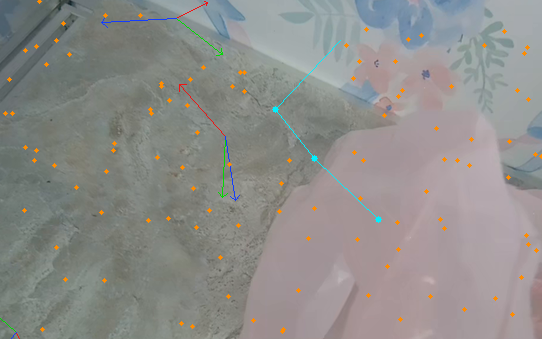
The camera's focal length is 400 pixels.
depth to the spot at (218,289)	364 millimeters
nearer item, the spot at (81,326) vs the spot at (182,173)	the spot at (81,326)
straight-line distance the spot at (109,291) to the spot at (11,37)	323 millimeters
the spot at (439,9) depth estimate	465 millimeters
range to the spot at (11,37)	529 millimeters
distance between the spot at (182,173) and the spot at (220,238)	76 millimeters
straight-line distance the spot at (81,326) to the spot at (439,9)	469 millimeters
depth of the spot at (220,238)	394 millimeters
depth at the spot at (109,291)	348 millimeters
